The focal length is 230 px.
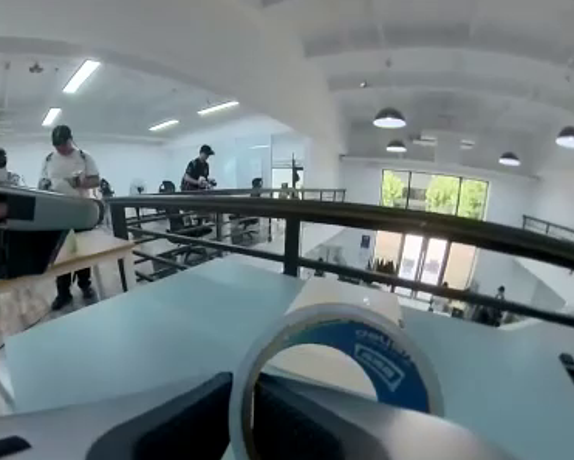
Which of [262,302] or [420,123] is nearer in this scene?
[262,302]

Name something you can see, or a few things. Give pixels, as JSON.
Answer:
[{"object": "tape roll", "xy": [387, 366]}]

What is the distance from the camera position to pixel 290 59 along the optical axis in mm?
3575

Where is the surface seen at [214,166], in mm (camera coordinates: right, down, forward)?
(-1720, -1578, 5471)

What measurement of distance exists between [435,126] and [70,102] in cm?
820.9

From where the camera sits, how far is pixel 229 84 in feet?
8.164

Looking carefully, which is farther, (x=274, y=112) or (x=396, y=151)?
(x=396, y=151)

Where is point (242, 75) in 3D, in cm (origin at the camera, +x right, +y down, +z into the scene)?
(-48.3, -192.4, 264.3)

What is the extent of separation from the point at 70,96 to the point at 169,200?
5.007 m

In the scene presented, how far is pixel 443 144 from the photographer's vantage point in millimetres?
5044

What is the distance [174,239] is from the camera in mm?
1212

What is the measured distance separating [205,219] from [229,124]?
3406 millimetres

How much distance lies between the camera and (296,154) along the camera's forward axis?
5082 millimetres

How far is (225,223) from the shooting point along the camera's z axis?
2913 millimetres

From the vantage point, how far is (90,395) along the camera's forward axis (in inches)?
8.95

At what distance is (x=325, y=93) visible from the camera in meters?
5.050

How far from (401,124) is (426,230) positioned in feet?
11.763

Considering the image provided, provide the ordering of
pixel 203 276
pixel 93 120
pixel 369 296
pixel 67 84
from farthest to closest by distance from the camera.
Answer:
pixel 93 120 → pixel 67 84 → pixel 203 276 → pixel 369 296
